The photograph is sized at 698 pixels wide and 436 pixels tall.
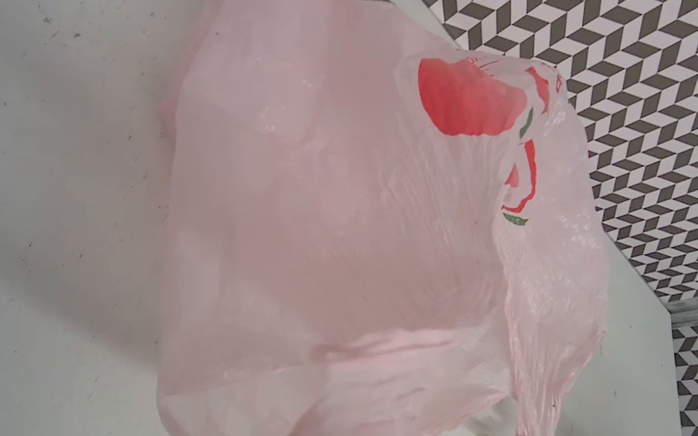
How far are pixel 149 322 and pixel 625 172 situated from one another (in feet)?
2.252

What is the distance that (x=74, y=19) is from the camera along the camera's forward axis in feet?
0.924

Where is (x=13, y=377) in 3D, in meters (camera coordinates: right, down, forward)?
(-0.149, 0.067, 0.218)

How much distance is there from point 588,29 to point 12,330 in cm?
60.6

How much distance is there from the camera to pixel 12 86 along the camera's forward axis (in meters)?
0.250

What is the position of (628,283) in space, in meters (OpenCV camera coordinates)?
(0.446, 0.098, 0.798)

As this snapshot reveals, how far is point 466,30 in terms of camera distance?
599 mm

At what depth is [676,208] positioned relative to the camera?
751 millimetres

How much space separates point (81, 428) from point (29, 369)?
35 millimetres

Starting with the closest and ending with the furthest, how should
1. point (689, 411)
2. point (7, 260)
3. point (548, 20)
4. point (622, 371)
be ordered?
1. point (7, 260)
2. point (548, 20)
3. point (622, 371)
4. point (689, 411)

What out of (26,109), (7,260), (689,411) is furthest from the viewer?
(689,411)

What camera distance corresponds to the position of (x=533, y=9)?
57.0cm

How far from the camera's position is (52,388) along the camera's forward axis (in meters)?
0.227

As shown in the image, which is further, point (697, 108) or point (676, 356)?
point (676, 356)

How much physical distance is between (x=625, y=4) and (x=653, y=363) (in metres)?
0.506

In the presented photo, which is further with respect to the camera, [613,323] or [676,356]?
[676,356]

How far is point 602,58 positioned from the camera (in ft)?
1.961

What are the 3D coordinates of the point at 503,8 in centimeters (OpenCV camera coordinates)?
(17.7, -22.2, 57.4)

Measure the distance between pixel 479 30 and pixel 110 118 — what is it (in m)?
0.457

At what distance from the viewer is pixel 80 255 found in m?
0.250

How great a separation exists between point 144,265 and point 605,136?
24.64 inches

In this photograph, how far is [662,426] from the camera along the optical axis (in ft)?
2.371

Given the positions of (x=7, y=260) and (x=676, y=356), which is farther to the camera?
(x=676, y=356)
